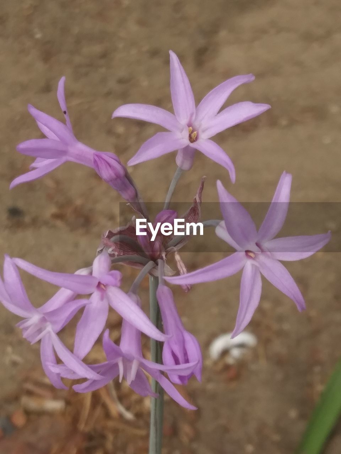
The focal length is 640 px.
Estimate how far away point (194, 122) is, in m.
0.139
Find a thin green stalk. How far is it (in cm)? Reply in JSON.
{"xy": [172, 187], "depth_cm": 14.2}
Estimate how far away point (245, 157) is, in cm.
30.0
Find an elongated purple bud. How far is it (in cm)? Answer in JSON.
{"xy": [114, 175], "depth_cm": 13.1}
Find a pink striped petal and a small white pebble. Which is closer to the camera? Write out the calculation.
Pink striped petal: at (61, 278), depth ≈ 11.7 cm
Small white pebble: at (232, 345), depth ≈ 24.8 cm
Compare the depths: 11.7 < 24.8
Closer to the camera: pink striped petal
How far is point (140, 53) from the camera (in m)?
0.338
